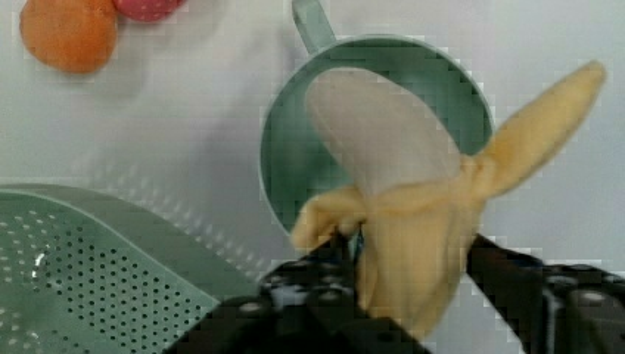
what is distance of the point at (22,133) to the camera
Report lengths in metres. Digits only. 0.32
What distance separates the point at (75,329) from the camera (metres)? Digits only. 0.29
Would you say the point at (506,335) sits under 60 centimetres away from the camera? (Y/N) Y
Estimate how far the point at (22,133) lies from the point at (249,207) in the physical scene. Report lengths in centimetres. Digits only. 17
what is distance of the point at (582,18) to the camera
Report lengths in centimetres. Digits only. 31
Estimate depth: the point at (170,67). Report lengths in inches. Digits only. 13
